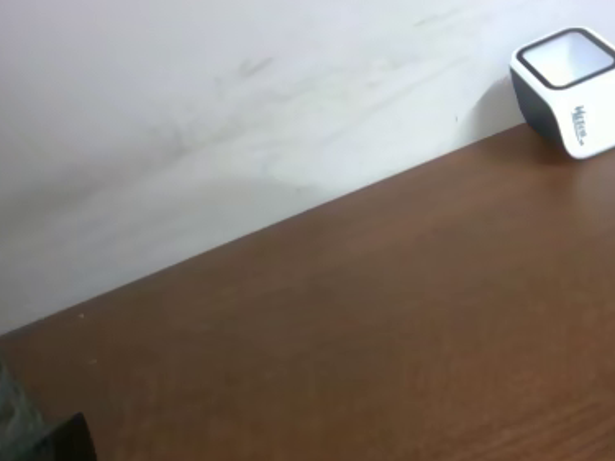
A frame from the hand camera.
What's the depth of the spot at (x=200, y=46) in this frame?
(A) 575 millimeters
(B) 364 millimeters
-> A
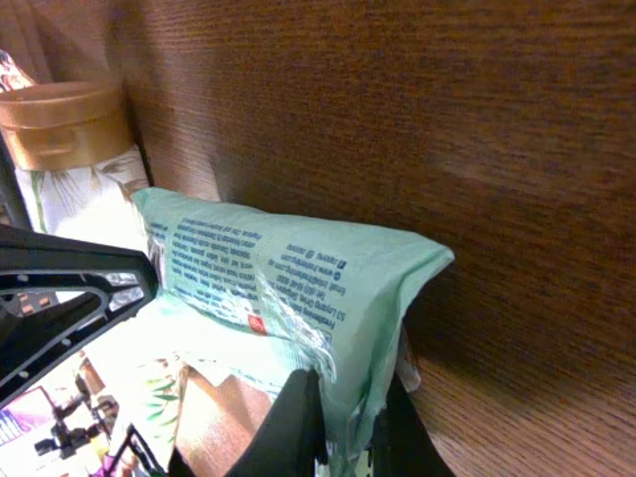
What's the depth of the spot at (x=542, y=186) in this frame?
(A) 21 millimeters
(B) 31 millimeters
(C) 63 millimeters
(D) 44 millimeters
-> C
